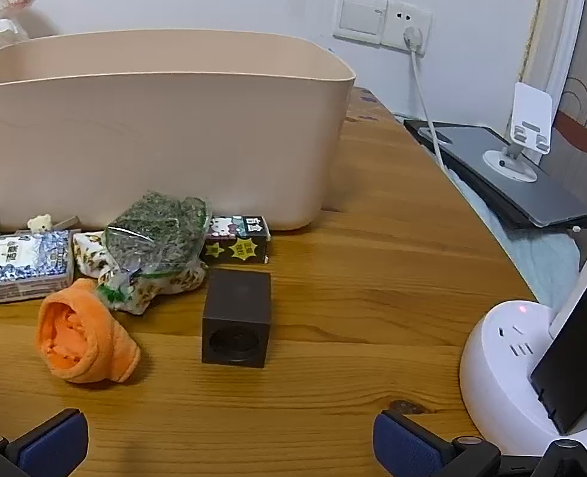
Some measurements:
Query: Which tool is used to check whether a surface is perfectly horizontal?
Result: A spirit level.
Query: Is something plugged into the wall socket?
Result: Yes, a white plug.
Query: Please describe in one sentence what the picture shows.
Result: A wooden table holds a large beige tub, a rolled orange cloth, a dark block, several small packets and a white device, with parts of a gripper visible along the bottom edge.
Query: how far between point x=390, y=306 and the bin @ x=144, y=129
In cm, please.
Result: 18.5
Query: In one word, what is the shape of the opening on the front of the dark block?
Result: Round
